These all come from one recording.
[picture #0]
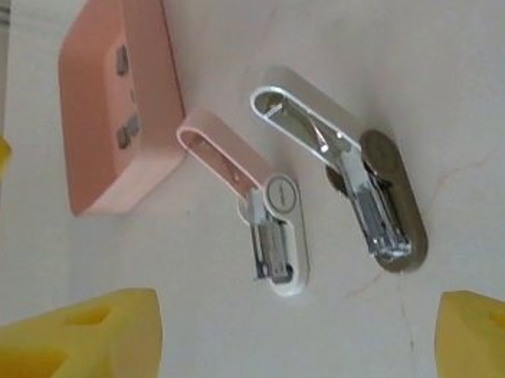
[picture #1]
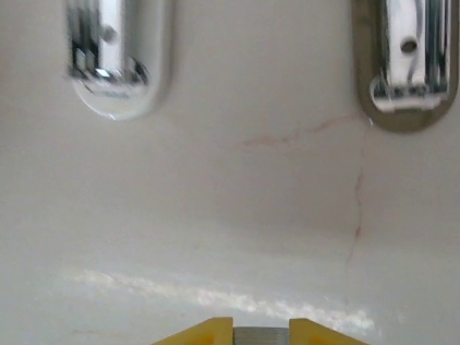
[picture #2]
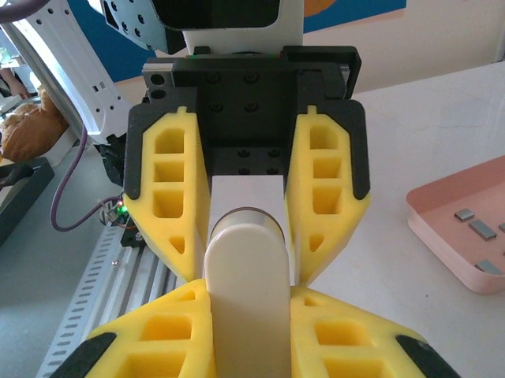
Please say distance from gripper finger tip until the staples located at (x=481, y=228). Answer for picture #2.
36.5 cm
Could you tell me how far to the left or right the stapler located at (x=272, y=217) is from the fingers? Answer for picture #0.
left 1.3 cm
